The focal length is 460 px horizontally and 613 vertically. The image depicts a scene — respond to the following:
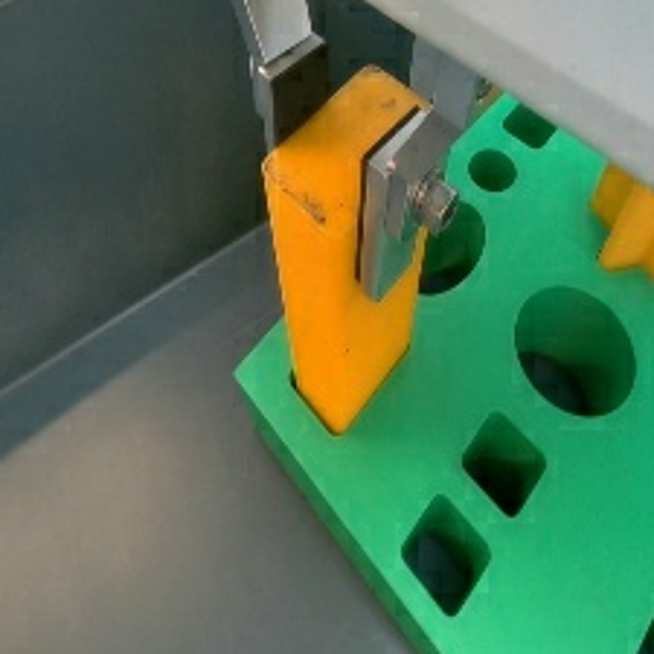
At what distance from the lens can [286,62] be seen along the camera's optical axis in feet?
0.421

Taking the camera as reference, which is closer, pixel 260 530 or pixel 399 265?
pixel 399 265

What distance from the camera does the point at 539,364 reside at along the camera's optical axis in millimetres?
260

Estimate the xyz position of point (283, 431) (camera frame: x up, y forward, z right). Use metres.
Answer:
(-0.035, 0.205, -0.020)

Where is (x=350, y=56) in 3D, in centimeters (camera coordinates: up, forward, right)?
(13.6, 30.1, 1.6)

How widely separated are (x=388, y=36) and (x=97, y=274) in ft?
0.736

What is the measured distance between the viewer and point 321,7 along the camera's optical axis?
0.912 feet

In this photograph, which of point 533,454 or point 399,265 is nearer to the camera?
point 399,265

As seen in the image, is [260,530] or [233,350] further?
[233,350]

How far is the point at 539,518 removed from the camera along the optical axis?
0.597ft

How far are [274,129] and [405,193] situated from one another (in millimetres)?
44

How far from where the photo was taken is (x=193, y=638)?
0.217 meters

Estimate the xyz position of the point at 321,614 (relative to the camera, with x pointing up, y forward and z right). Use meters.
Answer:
(-0.103, 0.218, -0.003)

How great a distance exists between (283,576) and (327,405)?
0.250 ft

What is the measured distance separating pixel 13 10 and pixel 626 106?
10.01 inches

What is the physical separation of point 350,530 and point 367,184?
0.364ft

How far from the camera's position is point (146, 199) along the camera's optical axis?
0.272 meters

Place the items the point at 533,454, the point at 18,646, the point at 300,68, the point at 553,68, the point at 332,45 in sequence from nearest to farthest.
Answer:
the point at 553,68 → the point at 300,68 → the point at 533,454 → the point at 18,646 → the point at 332,45

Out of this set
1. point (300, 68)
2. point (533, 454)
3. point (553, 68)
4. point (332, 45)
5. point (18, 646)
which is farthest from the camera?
point (332, 45)

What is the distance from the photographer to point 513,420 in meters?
0.199

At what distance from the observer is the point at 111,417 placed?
26.6 cm

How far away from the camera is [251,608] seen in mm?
221

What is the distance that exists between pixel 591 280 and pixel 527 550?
0.109 meters
